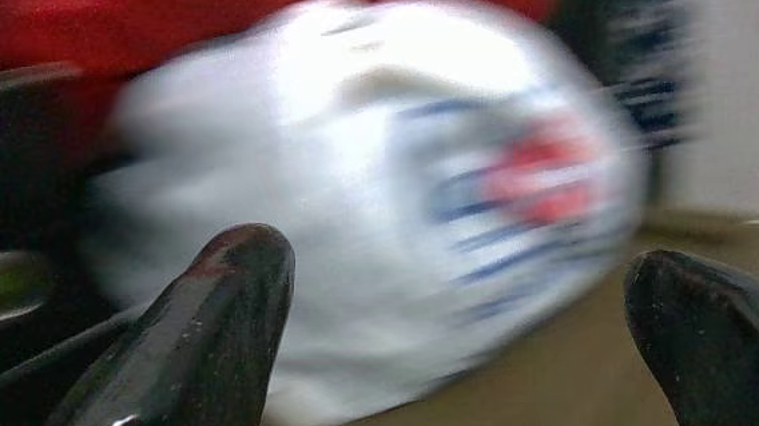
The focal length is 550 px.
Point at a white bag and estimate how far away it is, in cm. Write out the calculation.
Location: (446, 171)
Edge pixels: (269, 20), (452, 373)
Size in the image = √((452 − 269)² + (373 − 20)²) = 398 px
Physical size ≈ 22.6 cm
Distance from the camera = focal length × physical size / size in the image = 550 × 22.6 / 398 = 31.2 cm
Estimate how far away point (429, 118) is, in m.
0.289
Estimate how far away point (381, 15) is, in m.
0.327
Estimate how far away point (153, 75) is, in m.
0.303
